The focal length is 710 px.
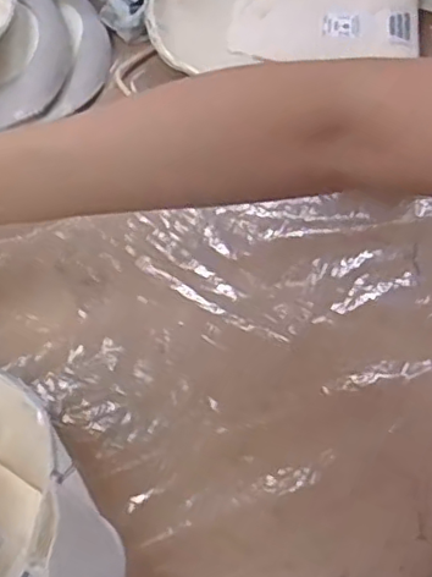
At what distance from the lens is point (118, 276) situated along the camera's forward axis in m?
0.481

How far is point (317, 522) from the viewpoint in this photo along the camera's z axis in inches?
16.94

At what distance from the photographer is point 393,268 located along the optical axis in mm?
480

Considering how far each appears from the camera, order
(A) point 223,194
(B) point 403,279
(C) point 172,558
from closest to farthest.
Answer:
(A) point 223,194 → (C) point 172,558 → (B) point 403,279

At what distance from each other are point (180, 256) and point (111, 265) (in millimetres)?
47

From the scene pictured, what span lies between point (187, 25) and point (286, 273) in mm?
202

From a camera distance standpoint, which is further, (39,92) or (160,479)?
(39,92)

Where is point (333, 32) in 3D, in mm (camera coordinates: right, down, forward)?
(85, -186, 523)

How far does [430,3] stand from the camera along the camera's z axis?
560mm

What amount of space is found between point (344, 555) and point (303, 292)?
164 millimetres

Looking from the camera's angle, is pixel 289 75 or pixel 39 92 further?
pixel 39 92

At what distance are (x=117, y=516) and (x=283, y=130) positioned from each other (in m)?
0.246

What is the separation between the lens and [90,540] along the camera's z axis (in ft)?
1.129

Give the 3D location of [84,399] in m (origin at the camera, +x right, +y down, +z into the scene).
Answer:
(-0.083, 0.070, 0.448)

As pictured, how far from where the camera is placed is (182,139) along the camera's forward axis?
0.344m

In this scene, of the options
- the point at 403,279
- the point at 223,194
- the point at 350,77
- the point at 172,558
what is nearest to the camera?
the point at 350,77

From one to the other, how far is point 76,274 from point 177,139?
171 mm

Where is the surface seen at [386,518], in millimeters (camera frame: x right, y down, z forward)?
(101, 137, 430)

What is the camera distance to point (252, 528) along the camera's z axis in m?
0.426

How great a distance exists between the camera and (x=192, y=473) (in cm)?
43.6

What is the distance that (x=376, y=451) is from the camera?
1.461 ft

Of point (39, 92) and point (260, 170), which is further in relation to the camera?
point (39, 92)

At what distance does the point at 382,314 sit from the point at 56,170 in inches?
9.26
